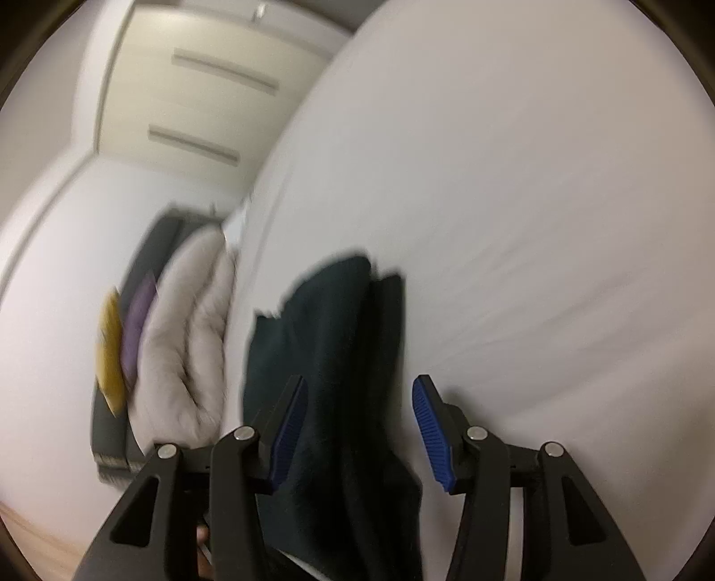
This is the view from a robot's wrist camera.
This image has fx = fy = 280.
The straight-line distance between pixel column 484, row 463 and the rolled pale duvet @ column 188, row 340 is 88.3 cm.
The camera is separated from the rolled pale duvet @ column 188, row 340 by 74.0 cm.
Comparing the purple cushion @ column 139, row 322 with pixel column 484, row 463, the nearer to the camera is pixel column 484, row 463.
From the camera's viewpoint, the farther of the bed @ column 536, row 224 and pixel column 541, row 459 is the bed @ column 536, row 224.
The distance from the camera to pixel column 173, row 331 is 69.1 cm.
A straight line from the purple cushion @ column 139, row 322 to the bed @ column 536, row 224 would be 105.3 cm long.
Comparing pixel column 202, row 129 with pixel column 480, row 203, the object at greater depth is pixel column 202, row 129.
